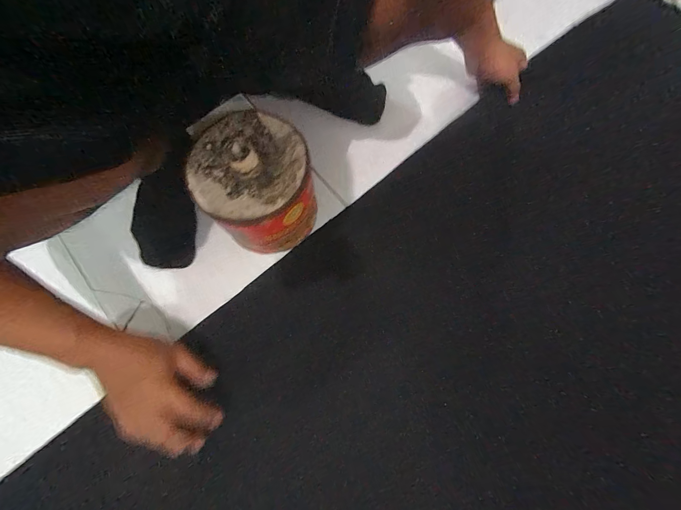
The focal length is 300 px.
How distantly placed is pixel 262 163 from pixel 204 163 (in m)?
0.07

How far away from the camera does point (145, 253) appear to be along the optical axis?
473 mm

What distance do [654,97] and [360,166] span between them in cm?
73.4

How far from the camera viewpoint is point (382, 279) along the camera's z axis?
533mm

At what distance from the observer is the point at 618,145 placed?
0.76 m

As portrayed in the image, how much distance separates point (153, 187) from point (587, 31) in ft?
3.72

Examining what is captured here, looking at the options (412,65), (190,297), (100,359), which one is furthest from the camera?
(412,65)

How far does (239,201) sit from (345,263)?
245mm

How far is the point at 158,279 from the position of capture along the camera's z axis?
1.534ft

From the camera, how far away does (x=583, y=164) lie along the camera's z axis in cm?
83.8

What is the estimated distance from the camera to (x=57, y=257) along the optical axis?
471 mm

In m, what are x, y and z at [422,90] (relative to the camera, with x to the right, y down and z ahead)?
(0.155, -0.310, 0.557)

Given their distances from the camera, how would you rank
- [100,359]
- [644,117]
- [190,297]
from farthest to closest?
1. [644,117]
2. [190,297]
3. [100,359]

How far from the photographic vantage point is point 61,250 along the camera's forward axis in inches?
18.65

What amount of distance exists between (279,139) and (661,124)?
865mm

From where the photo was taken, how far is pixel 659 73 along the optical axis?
66.2 cm

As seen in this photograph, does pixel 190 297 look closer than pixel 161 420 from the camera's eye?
No

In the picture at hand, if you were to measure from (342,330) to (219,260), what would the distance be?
233 mm

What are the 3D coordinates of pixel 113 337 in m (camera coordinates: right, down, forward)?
(-0.256, 0.093, 0.333)

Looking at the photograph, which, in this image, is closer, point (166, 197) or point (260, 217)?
point (260, 217)

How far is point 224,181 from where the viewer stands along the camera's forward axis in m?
0.34

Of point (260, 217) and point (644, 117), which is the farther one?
point (644, 117)

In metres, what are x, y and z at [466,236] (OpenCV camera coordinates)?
(0.230, -0.034, 0.538)
